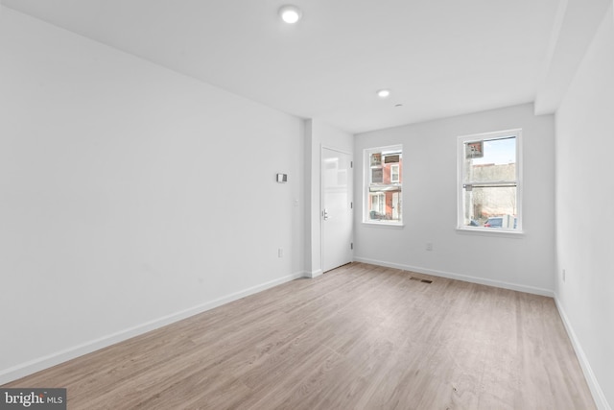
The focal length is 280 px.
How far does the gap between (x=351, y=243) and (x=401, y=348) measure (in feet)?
10.1

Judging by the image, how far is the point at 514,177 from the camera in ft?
12.6

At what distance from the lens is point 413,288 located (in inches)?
151

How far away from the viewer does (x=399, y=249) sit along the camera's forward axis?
4840 mm

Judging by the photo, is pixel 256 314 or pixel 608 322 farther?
pixel 256 314

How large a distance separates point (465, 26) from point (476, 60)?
62 cm

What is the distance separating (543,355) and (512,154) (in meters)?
2.73

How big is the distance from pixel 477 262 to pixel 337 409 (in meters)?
3.38

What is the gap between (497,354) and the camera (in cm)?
223

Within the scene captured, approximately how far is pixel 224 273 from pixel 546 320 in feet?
11.5

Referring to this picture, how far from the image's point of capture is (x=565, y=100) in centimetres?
282

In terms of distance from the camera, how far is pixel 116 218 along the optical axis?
241cm

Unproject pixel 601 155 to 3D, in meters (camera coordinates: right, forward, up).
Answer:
(1.84, 1.72, 0.31)

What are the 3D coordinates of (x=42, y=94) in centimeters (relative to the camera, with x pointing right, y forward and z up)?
(-194, 203, 81)

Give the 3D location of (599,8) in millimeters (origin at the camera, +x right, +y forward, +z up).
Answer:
(1694, 1600, 1141)

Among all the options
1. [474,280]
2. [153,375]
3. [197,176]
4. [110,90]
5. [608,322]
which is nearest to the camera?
[608,322]

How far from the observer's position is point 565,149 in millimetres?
2828

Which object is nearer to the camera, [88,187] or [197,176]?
[88,187]

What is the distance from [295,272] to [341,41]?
315 centimetres

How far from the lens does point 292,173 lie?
4191 mm

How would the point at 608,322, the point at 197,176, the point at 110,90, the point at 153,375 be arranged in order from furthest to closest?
the point at 197,176 → the point at 110,90 → the point at 153,375 → the point at 608,322

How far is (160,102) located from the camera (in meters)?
2.70

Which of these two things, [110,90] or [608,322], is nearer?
[608,322]
